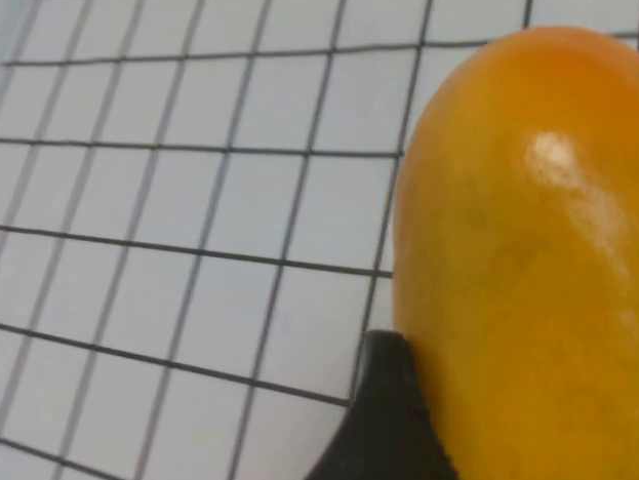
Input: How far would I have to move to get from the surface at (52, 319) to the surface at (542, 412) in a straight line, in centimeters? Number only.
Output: 27.9
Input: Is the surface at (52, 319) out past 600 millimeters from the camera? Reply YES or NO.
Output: NO.
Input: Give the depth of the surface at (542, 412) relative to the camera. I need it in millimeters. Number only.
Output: 85
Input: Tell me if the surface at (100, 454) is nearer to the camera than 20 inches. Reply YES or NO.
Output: YES.
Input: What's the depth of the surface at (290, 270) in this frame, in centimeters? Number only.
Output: 25.7
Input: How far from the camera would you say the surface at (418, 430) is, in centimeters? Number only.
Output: 7.5
